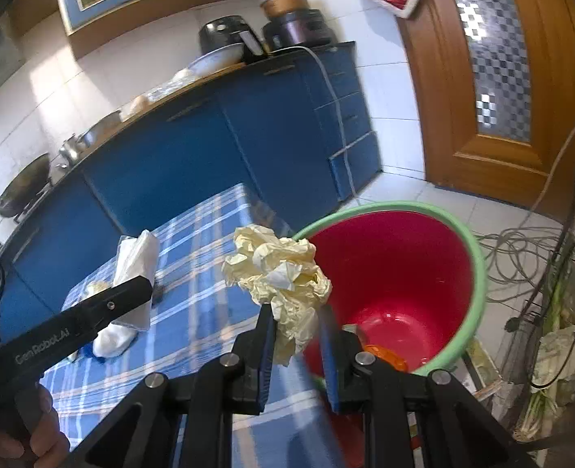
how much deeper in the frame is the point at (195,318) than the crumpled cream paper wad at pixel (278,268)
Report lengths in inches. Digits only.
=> 5.3
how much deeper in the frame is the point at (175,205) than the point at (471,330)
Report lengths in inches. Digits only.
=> 22.9
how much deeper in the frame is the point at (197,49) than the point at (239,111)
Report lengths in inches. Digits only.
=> 8.7
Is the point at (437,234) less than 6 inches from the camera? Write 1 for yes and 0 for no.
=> 0
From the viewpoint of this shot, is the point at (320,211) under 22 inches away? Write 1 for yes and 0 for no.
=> 0
